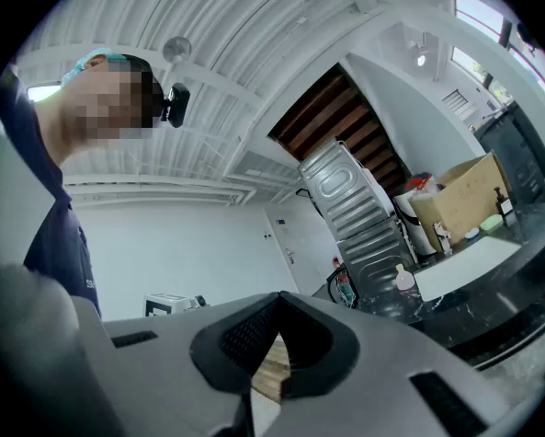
How far apart, point to point, are the bottle at pixel x=406, y=280 and the spot at x=273, y=161? Answer in meters. Answer in JSON. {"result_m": 2.33}
How far does the spot at x=242, y=214 lie from the point of view of this shot? Answer in meters. Answer in JSON. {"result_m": 2.53}
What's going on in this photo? A tilted, wide-angle view from a gripper shows a person with a blurred-out face on the left, a white room with a ribbed ceiling, and a dark counter holding a cardboard box and bottles on the right.
depth check: the spot at x=308, y=282 vs the spot at x=273, y=161, which is farther
Answer in JSON. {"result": "spot at x=308, y=282"}
farther from camera: the spot at x=197, y=292 than the bottle at pixel x=406, y=280? Answer in JSON. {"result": true}
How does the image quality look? Bright but soft, with fisheye distortion and dark corners.
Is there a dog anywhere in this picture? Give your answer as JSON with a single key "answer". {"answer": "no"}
